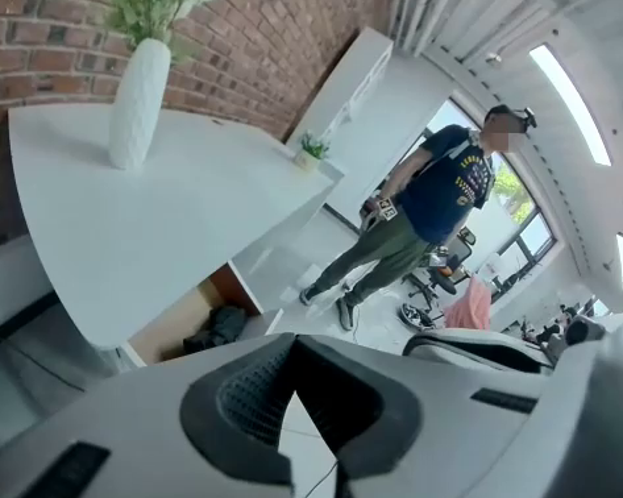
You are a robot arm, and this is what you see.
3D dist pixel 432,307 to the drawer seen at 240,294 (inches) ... 126.4
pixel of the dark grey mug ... not found
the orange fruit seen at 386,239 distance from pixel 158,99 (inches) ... not in this picture
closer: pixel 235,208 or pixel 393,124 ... pixel 235,208
